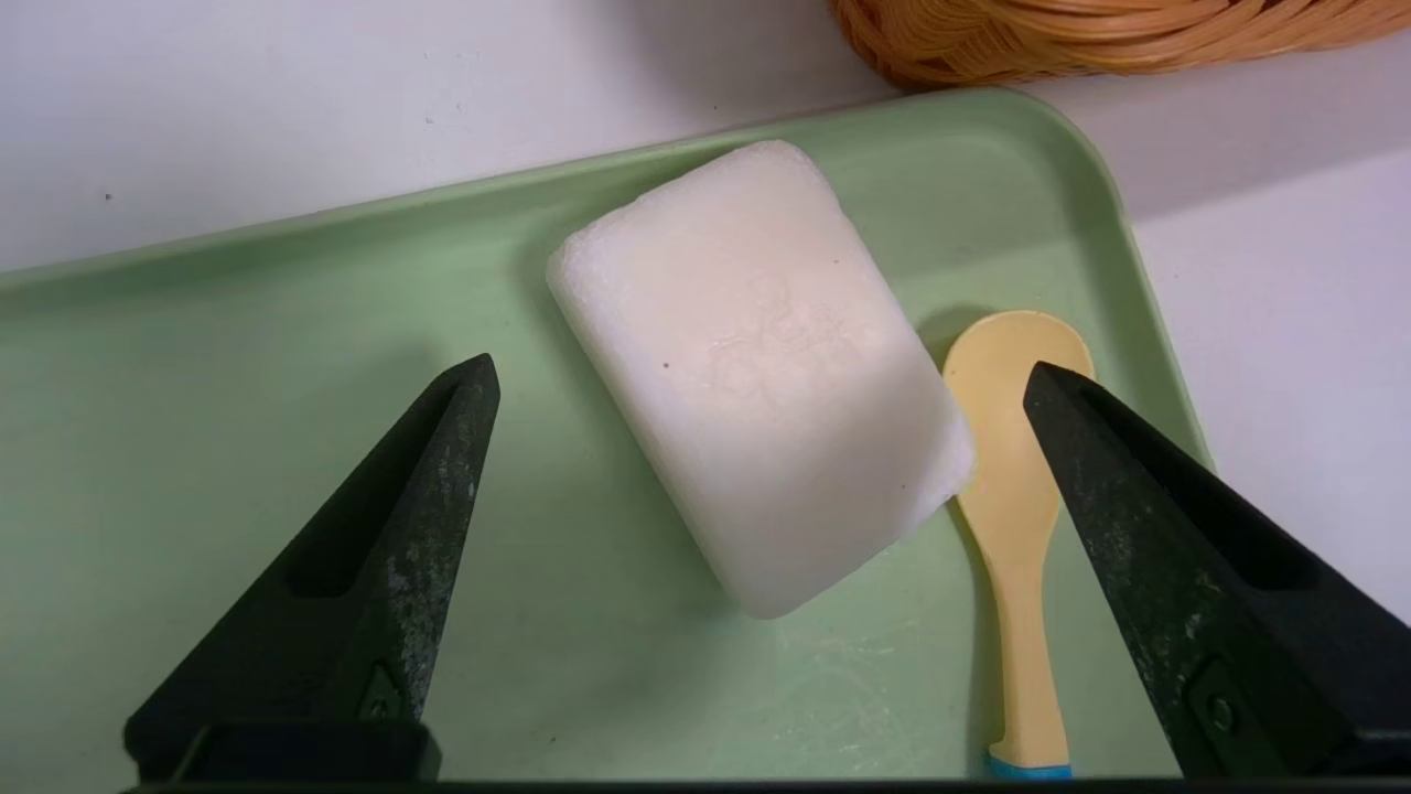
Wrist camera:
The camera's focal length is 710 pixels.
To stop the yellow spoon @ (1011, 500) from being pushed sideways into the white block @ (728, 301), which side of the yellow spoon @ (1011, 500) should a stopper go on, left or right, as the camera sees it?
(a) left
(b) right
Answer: (a) left
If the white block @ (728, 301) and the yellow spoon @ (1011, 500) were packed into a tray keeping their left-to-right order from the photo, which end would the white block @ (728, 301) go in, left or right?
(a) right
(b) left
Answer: (b) left
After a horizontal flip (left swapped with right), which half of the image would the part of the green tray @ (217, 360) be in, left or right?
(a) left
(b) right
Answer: (b) right
